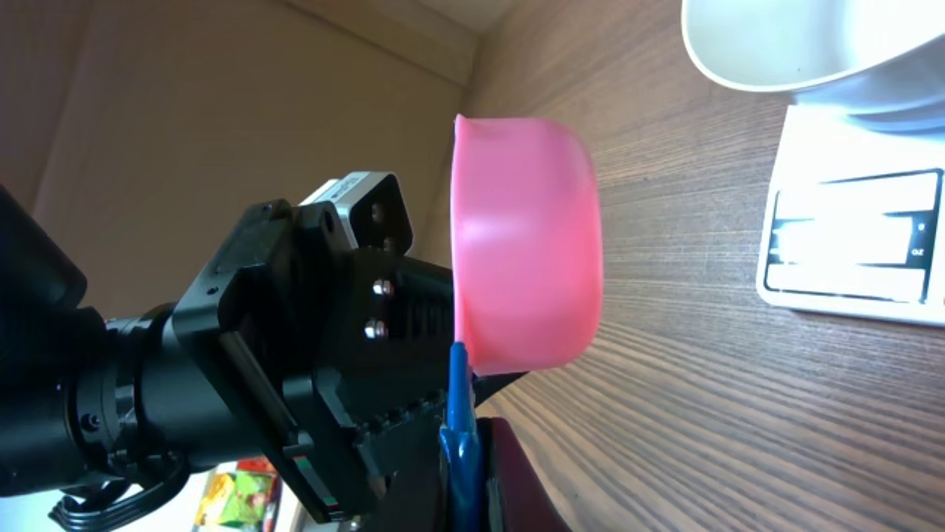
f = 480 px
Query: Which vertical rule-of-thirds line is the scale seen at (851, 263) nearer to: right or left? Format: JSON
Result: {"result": "right"}
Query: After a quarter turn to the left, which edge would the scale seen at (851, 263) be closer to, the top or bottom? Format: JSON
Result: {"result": "top"}
